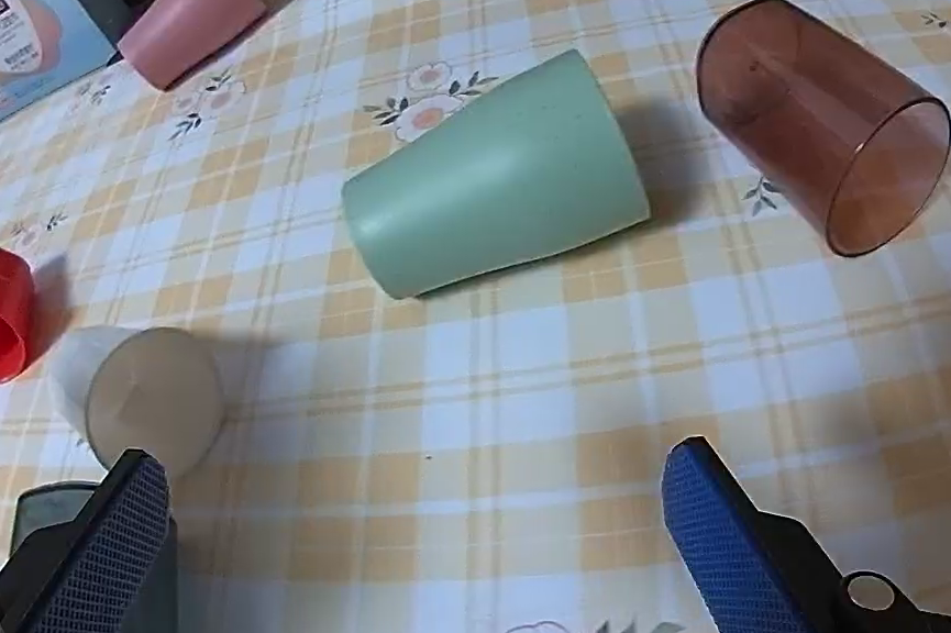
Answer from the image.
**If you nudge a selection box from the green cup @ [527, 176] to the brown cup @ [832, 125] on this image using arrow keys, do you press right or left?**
Right

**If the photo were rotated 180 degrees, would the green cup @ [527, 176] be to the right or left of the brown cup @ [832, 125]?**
Right

